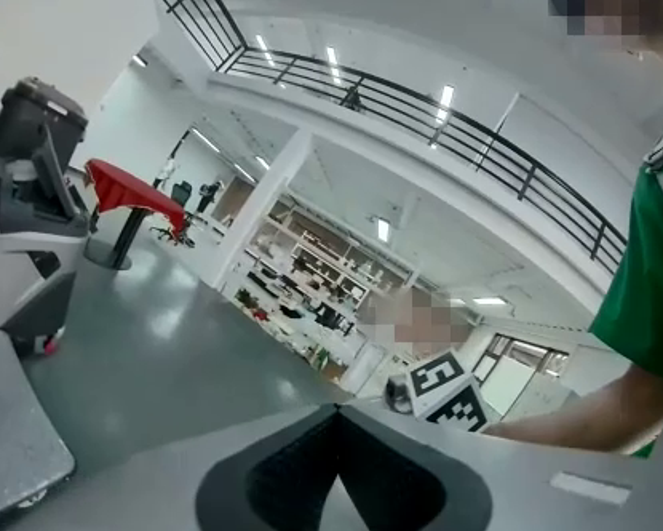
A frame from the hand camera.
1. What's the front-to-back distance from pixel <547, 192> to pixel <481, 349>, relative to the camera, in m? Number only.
3.72
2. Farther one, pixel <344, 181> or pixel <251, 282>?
pixel <344, 181>
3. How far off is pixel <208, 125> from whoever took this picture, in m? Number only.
5.52
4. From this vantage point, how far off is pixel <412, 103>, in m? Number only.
3.13
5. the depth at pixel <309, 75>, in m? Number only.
3.50
